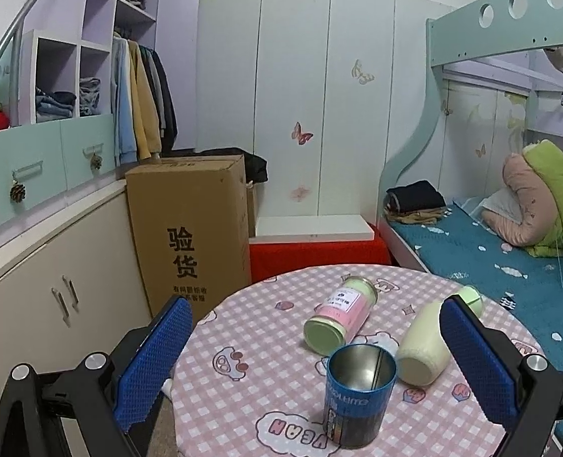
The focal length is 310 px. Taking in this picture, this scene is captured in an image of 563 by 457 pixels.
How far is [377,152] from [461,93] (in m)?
0.717

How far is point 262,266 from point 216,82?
1.067 metres

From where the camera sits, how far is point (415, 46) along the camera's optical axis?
1521mm

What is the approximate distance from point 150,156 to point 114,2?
2.450 ft

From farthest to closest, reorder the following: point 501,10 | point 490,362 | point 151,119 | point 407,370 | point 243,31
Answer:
1. point 243,31
2. point 151,119
3. point 501,10
4. point 407,370
5. point 490,362

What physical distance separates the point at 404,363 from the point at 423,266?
41.06 inches

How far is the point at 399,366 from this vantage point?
0.343 metres

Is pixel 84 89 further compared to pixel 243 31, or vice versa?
pixel 243 31

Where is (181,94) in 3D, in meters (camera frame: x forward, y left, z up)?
(1.568, 0.576, 0.741)

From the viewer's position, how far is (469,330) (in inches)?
3.12

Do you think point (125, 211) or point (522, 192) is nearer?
point (125, 211)

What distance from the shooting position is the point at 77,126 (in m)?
0.887

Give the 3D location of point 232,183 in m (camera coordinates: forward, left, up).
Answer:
(1.130, 0.182, 0.166)

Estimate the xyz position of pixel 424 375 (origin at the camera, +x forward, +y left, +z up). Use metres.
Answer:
(0.322, -0.169, -0.184)

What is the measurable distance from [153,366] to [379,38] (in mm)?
1939

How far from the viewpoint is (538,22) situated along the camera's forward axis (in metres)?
0.611

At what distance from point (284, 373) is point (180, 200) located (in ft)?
2.849

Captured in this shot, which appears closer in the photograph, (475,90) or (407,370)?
(407,370)

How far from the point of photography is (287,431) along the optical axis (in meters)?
0.302

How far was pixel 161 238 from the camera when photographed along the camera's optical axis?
3.870ft

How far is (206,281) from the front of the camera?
1.251m

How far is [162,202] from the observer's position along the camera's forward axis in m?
1.117

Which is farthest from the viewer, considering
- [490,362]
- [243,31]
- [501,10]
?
[243,31]
